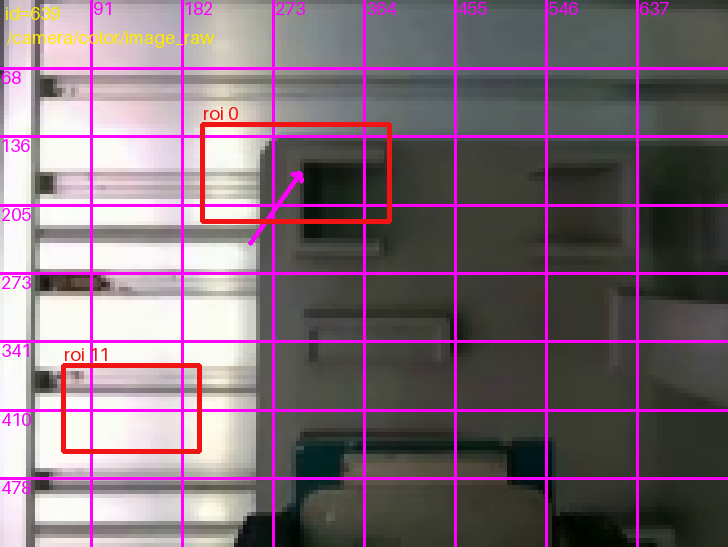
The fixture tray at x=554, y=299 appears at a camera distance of 36 cm.
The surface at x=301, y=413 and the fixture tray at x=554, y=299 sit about 11 cm from each other.
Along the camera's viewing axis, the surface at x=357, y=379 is 36 cm out.
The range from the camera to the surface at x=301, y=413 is 36 cm.
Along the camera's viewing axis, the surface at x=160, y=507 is 37 cm out.
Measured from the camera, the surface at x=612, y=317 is 36 cm away.
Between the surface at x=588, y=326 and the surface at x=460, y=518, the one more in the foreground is the surface at x=460, y=518.
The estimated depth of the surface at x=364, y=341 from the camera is 35 cm.
